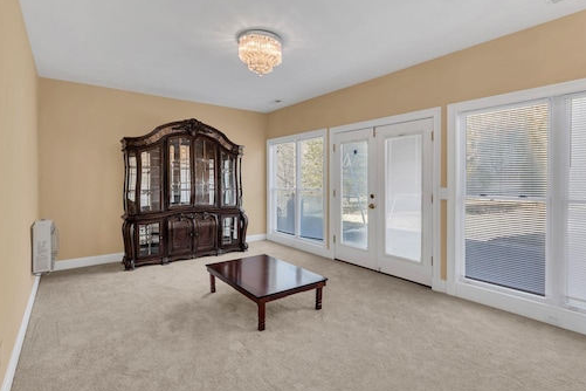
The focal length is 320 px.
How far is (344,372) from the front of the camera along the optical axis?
2133 millimetres

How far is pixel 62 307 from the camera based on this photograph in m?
3.12

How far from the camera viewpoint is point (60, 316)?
9.58ft

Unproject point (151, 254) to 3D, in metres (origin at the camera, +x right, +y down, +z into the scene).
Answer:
(-2.00, 0.83, 4.55)

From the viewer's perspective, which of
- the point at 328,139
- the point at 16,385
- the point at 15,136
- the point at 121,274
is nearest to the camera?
the point at 16,385

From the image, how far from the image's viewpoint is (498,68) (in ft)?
10.0

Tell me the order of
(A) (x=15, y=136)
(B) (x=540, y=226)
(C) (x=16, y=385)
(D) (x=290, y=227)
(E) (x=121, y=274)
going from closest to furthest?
(C) (x=16, y=385), (A) (x=15, y=136), (B) (x=540, y=226), (E) (x=121, y=274), (D) (x=290, y=227)

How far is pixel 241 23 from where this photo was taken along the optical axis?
109 inches

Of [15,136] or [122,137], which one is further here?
[122,137]

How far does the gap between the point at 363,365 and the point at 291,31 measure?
2.79 metres

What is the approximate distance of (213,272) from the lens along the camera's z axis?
3276 millimetres

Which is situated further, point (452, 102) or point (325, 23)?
point (452, 102)

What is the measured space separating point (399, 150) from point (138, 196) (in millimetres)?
3567

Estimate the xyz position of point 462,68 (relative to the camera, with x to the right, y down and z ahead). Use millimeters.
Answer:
(1781, -1337, 3319)

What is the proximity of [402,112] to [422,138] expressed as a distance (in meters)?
0.42

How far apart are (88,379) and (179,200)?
3042 mm

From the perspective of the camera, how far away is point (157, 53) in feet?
11.1

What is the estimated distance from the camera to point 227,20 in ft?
8.88

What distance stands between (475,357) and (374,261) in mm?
2091

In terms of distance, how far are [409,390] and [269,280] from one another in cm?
145

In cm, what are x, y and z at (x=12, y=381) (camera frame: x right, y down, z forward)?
(-173, 114, 201)

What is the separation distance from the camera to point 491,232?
3.24 metres
